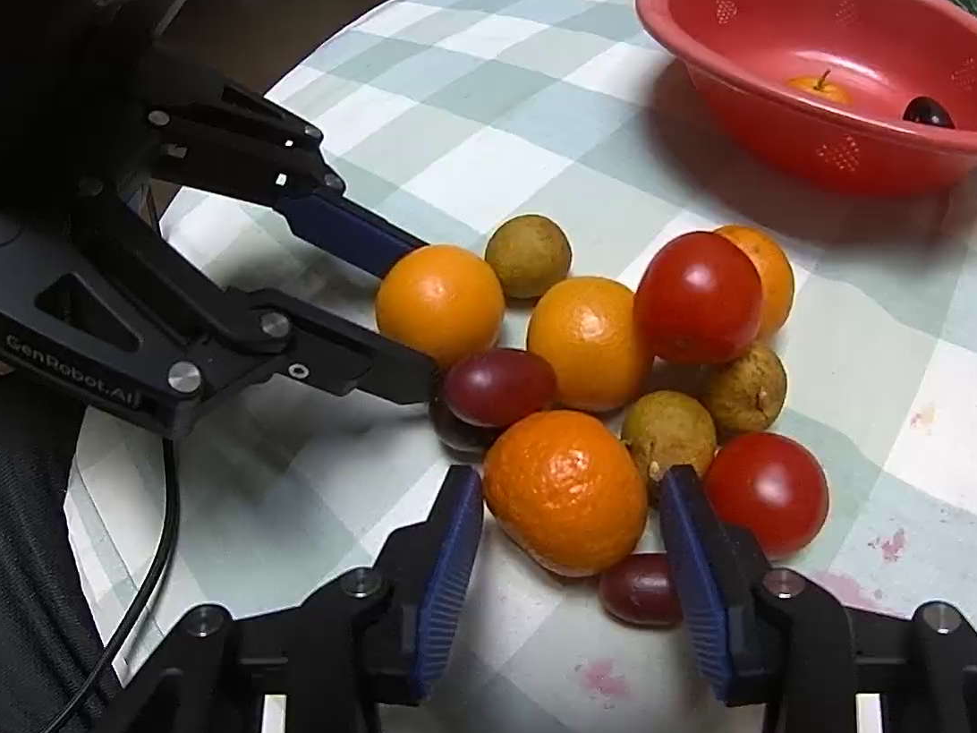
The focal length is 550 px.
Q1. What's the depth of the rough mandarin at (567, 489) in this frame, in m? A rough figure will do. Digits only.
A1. 0.11

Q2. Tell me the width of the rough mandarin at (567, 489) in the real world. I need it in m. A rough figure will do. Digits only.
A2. 0.03

